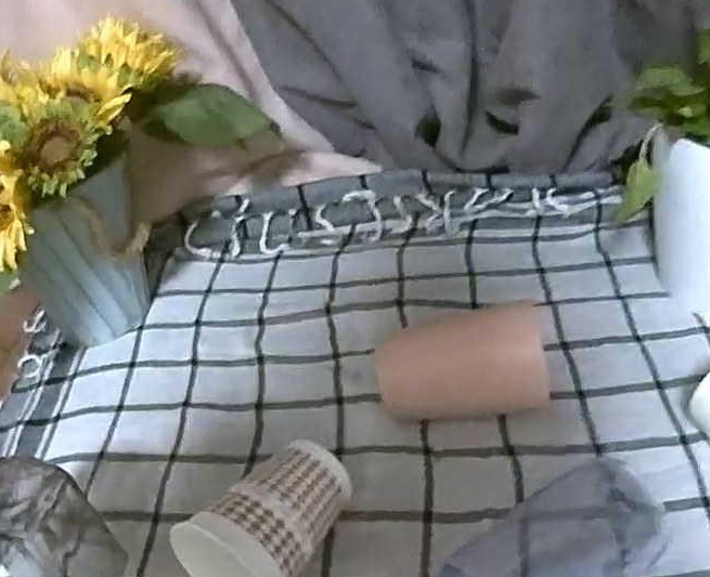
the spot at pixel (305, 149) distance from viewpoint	69 centimetres.
